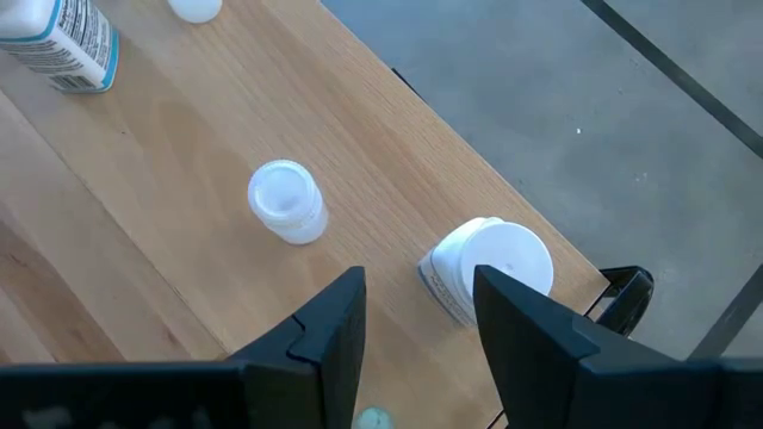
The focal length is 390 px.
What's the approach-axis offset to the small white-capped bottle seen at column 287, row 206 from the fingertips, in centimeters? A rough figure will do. 7 centimeters.
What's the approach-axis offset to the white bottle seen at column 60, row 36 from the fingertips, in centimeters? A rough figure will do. 13 centimeters.
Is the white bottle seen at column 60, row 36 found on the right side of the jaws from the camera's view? No.
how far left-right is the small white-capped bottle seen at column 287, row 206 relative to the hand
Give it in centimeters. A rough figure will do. Left: 6 centimeters.
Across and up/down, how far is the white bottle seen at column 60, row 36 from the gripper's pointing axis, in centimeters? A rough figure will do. Left: 19 centimeters, up: 7 centimeters.
